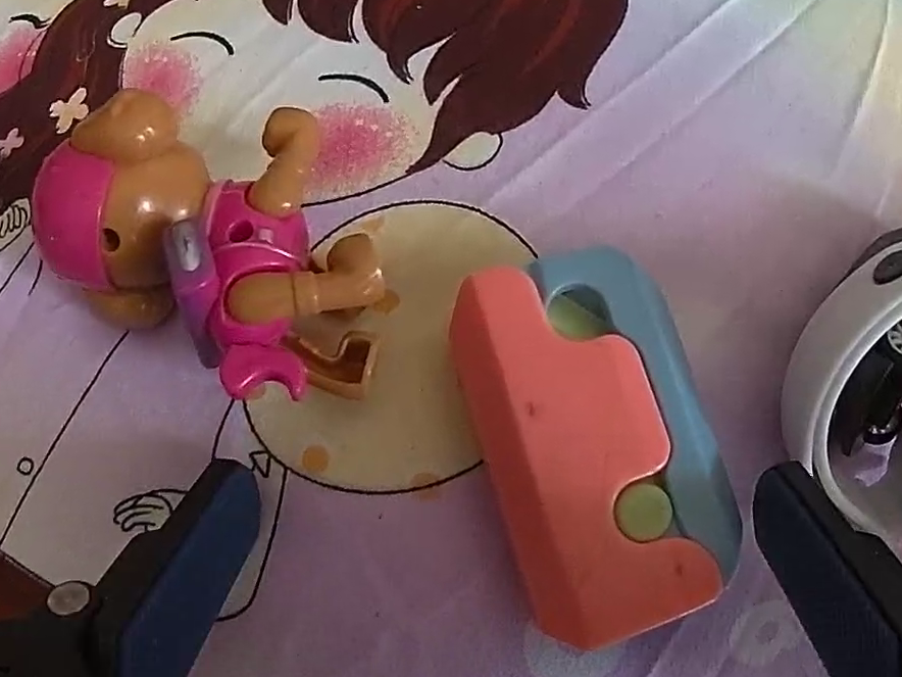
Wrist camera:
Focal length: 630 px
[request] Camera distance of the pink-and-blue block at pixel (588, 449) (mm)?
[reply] 102 millimeters.
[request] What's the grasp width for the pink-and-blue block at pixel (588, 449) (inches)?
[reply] 1.6 inches.
